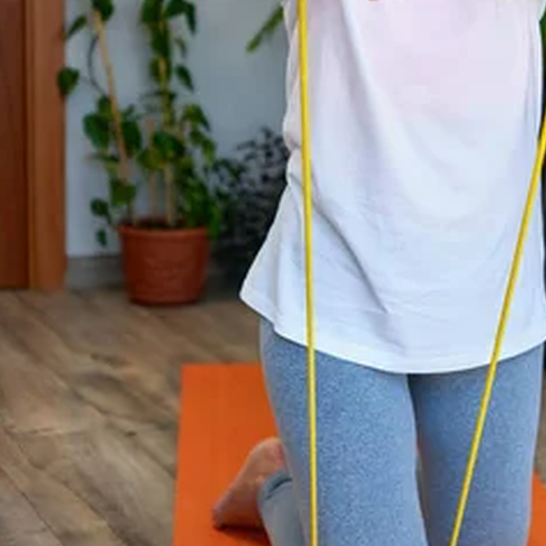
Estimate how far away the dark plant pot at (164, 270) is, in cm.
386.7
